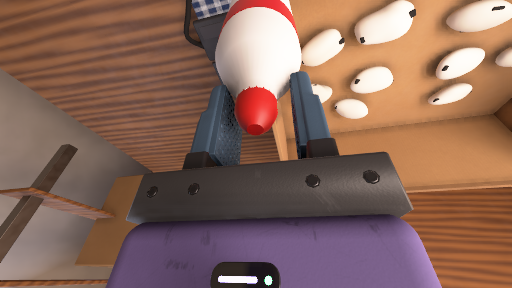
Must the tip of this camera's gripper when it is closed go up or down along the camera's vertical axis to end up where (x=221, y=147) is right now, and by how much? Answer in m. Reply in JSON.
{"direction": "down", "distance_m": 0.031}

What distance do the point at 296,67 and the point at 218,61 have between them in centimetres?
4.8

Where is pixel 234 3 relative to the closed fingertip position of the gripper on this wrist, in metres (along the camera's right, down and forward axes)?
(-0.020, -0.070, 0.004)

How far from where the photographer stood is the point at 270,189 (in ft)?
0.208

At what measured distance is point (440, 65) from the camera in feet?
2.032

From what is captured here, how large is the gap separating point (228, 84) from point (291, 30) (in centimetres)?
4.7

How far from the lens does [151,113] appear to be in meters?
0.905

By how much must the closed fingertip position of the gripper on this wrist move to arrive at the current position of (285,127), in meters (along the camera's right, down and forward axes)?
(0.145, -0.055, 0.824)

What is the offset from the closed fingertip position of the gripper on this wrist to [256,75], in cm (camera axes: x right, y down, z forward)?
(-0.5, -0.6, -3.3)

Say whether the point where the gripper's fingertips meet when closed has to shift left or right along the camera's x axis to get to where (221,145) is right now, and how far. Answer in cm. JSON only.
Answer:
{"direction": "left", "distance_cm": 2.2}

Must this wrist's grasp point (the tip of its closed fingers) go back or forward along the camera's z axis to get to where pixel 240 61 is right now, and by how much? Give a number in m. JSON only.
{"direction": "back", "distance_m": 0.030}

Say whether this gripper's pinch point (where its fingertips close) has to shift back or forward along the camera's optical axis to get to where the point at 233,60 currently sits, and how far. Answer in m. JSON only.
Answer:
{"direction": "back", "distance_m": 0.027}

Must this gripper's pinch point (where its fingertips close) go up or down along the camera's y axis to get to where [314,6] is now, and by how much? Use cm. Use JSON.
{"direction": "up", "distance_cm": 35.8}

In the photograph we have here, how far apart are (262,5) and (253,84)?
0.055 m

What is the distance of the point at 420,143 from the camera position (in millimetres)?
846

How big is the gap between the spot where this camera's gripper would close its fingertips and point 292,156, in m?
0.854

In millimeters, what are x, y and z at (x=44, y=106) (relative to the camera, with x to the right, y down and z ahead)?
(-1775, -315, 1568)

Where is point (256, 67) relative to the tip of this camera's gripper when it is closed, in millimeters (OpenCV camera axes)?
(-5, -10, -33)

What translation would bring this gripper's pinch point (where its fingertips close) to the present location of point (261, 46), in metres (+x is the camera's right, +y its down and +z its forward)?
(-0.002, -0.021, -0.032)

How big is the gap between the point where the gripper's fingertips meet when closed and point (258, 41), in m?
0.040
